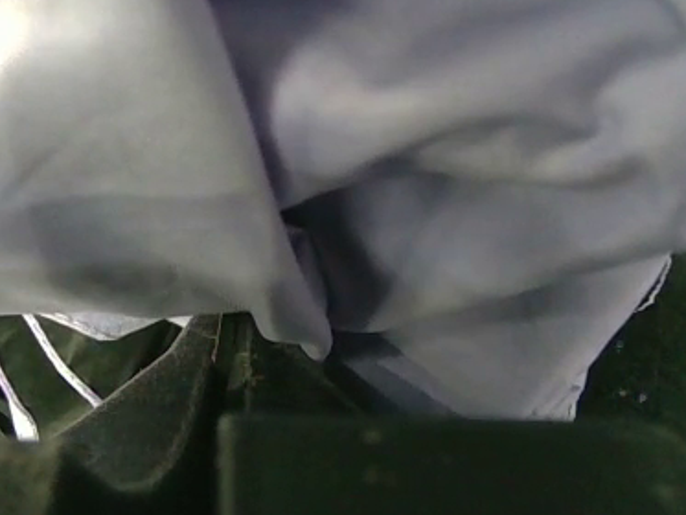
**The spot at x=170, y=383 farther than the spot at x=125, y=0 by?**
2.5cm.

**What is the direct line distance between the spot at x=160, y=67 and the spot at x=170, y=383?**
4.0cm.

**In this picture, how far from the camera is the spot at x=67, y=249?**
9.5cm.

**How far off is the spot at x=160, y=67 from whoever took this picture?**
7.6cm.

**Depth estimate for the spot at x=148, y=273, please.**
10.0cm.

